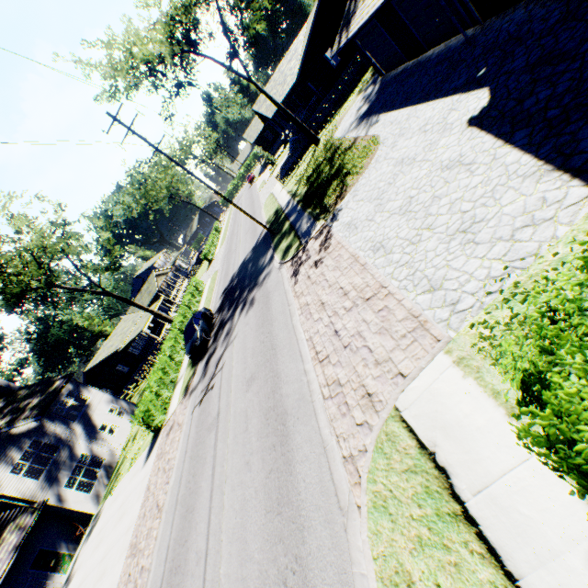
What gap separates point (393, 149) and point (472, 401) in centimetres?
1113

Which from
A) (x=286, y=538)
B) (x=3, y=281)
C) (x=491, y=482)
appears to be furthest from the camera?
(x=3, y=281)

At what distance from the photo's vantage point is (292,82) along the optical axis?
2978cm

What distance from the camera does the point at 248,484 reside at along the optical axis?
829cm

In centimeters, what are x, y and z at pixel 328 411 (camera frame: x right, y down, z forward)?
(84, 287, 719)

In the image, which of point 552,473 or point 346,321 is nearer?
point 552,473

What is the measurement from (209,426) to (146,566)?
4.89 meters

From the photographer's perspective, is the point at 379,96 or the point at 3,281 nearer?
the point at 379,96

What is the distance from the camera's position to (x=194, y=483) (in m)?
11.0

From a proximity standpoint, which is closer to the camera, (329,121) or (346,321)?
(346,321)

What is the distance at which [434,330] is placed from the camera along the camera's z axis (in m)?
5.98

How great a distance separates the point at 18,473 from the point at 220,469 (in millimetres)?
20758

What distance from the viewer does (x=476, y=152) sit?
7875 mm

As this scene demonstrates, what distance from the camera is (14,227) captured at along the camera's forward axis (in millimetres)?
23109

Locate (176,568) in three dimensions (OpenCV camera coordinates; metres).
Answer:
(-3.58, 8.39, 8.99)

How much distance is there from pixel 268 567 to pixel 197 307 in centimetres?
2817

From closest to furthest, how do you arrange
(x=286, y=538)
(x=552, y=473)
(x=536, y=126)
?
1. (x=552, y=473)
2. (x=286, y=538)
3. (x=536, y=126)

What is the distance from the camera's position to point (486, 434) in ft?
13.8

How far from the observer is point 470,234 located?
654 centimetres

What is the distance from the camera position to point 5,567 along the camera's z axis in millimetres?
16672

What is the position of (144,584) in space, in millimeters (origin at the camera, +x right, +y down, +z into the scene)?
(-5102, 9937, 10047)

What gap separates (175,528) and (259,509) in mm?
5272

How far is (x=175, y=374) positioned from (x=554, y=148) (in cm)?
2361
